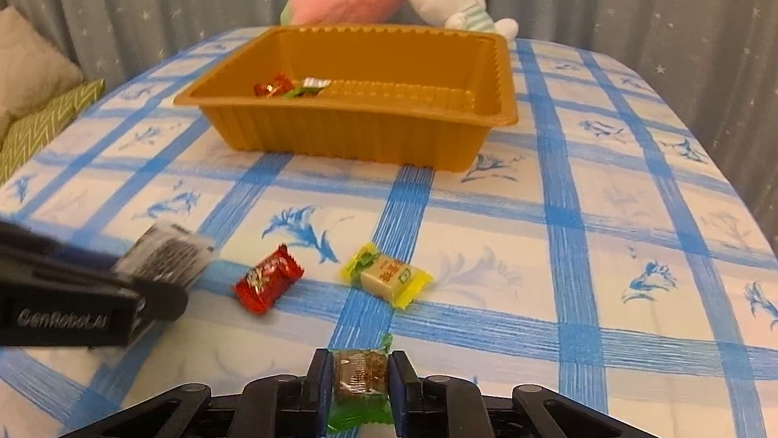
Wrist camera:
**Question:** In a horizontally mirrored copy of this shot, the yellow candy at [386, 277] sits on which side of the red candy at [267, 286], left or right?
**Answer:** Left

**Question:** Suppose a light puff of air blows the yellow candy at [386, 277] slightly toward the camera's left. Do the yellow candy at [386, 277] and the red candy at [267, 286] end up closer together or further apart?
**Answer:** Closer together

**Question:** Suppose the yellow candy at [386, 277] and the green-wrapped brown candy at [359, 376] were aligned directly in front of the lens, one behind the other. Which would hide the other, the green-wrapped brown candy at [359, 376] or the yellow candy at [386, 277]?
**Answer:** The green-wrapped brown candy

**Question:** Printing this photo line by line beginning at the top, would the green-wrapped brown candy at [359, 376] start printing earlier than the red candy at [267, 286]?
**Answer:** No

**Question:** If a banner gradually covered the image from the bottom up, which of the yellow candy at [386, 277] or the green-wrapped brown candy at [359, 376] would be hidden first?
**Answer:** The green-wrapped brown candy

